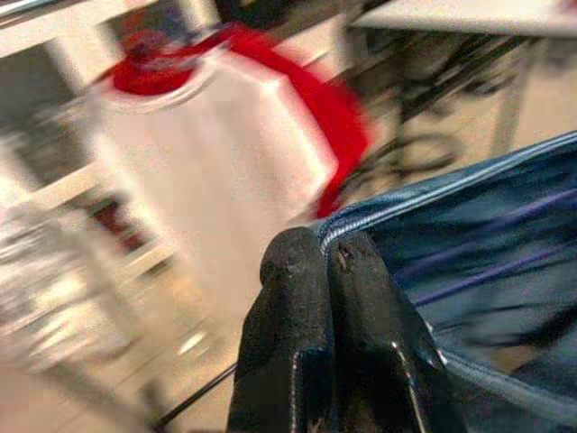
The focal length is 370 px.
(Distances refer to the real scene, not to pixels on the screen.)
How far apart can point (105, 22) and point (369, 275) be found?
1.03 m

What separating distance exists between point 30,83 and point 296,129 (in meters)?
0.73

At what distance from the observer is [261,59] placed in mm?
445

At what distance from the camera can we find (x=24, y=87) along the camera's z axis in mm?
835

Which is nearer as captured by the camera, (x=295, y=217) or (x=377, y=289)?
(x=377, y=289)

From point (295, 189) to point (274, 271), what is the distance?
1.475 feet

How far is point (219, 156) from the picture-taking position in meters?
0.53

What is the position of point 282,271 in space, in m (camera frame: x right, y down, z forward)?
(-0.001, 0.011, 0.073)

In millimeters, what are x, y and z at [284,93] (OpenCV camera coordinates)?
(-7, -153, 452)

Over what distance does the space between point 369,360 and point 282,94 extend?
0.43m

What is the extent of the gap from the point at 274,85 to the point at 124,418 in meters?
0.71

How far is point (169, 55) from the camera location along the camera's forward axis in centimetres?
47.4

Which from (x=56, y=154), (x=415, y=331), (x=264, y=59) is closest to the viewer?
(x=415, y=331)

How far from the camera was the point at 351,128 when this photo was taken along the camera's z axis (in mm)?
506

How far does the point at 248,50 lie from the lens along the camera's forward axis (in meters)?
0.44

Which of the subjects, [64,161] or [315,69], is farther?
[64,161]

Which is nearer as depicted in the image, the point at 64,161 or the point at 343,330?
the point at 343,330

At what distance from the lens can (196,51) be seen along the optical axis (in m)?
0.45

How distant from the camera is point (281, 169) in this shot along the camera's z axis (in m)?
0.51

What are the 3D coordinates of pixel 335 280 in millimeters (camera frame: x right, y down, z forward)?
(9, 13, 75)

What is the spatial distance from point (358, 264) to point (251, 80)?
41.3 cm

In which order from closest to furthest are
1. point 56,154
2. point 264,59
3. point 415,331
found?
1. point 415,331
2. point 264,59
3. point 56,154

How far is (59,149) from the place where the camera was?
94.1cm
